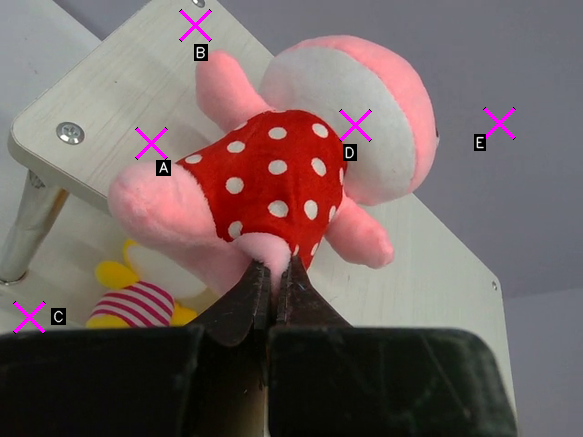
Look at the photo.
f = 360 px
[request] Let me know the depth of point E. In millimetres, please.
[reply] 530
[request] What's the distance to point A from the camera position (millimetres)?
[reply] 198
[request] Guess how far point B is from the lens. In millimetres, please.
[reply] 253
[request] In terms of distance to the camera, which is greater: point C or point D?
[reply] point C
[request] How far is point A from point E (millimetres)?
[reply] 521
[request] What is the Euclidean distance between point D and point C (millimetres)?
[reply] 446
